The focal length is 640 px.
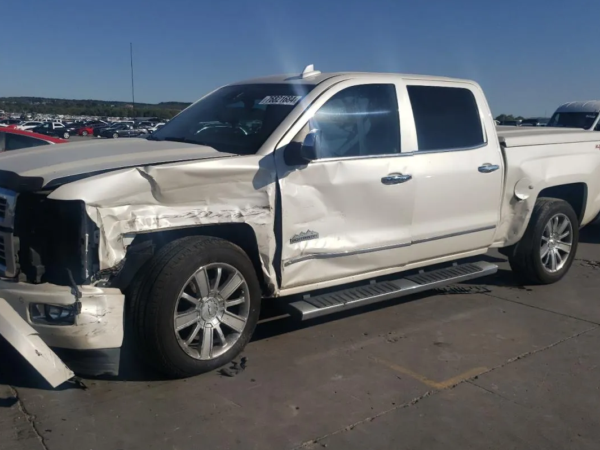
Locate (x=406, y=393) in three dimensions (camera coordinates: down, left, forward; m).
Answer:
(1.06, -0.67, 4.00)

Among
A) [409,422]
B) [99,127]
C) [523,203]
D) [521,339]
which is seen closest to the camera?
[409,422]

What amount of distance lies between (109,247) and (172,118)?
2.48 metres

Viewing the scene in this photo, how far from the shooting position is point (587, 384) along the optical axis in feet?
14.0

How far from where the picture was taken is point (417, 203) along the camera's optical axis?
515 cm

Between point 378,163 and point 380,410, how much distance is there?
6.30ft

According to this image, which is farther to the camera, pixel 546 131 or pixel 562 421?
pixel 546 131

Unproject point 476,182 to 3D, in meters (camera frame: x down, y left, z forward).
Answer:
(-0.37, -1.54, 5.63)

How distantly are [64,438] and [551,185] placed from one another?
16.6 ft

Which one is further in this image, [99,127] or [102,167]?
[99,127]

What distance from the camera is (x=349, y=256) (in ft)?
15.6

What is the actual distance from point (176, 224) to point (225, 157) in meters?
0.58

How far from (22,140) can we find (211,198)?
8.59 meters

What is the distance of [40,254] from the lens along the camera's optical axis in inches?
142

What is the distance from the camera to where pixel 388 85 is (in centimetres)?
515

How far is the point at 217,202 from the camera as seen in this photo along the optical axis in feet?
13.2

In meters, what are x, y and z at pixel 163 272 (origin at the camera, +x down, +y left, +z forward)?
(0.28, 0.81, 3.73)

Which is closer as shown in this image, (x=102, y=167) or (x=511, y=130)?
(x=102, y=167)

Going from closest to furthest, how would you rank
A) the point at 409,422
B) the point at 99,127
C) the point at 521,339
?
1. the point at 409,422
2. the point at 521,339
3. the point at 99,127

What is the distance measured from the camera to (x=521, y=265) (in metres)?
6.46

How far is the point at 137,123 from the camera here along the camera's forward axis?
192 feet

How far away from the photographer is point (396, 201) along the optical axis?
4.99 m

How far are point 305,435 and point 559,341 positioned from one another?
2569 mm
